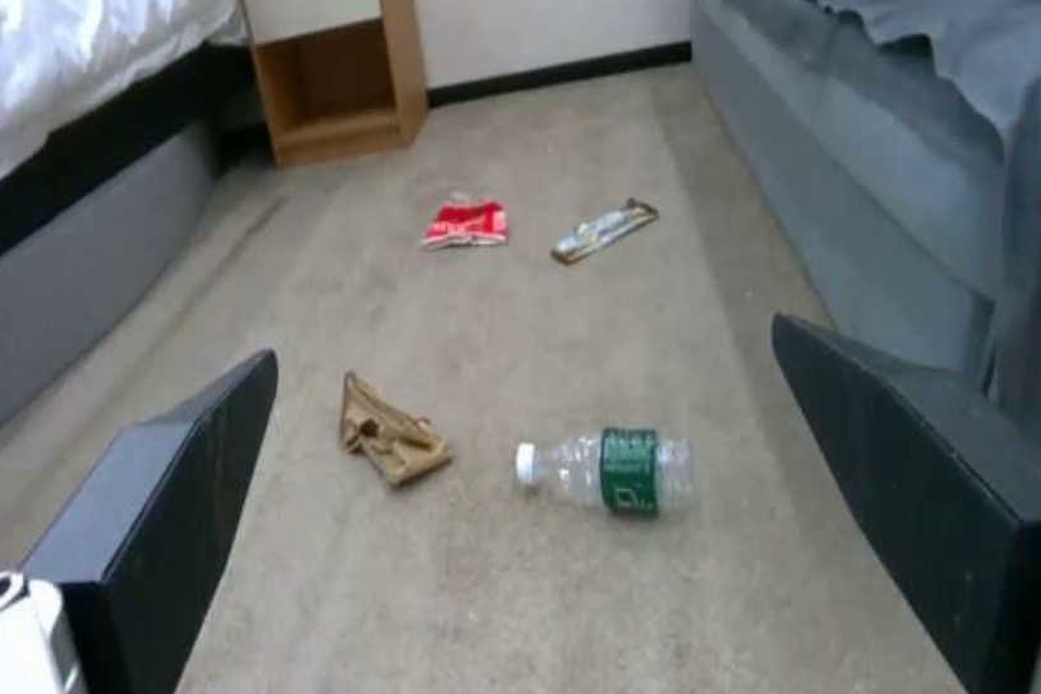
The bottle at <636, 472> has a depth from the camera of 23.5 in.
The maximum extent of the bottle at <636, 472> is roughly 7.0 in.
